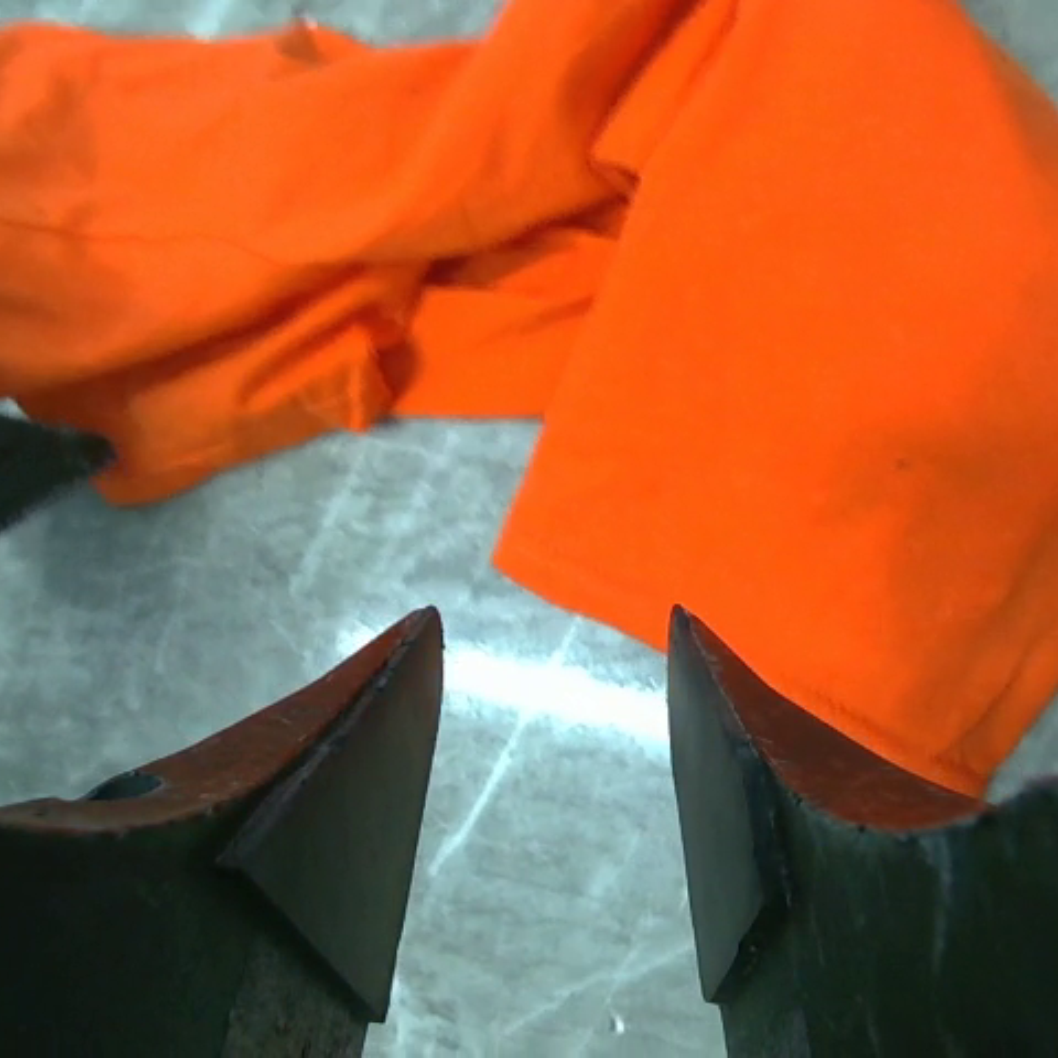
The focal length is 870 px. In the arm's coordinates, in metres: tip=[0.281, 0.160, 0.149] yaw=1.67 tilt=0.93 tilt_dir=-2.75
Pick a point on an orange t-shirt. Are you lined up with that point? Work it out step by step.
Orange t-shirt: pixel (895, 397)
Spot straight below the gripper: (716, 584)
Gap right in the image: about 0.052 m
Gap up in the image: about 0.051 m
Image right, in the arm's axes = (cos(yaw), sin(yaw)) = (cos(1.67), sin(1.67)) = (-0.099, 0.995)
Image up, in the arm's axes = (-sin(yaw), cos(yaw)) = (-0.995, -0.099)
Move = gap right * image right + gap up * image up = 0.052 * (-0.099, 0.995) + 0.051 * (-0.995, -0.099) = (-0.056, 0.047) m
Target = tip + move = (0.281, 0.160) + (-0.056, 0.047) = (0.225, 0.207) m
Distance to move = sqrt((-0.056)^2 + 0.047^2) = 0.073 m
Lined up (within 0.02 m)? 0.073 >= 0.02, so no
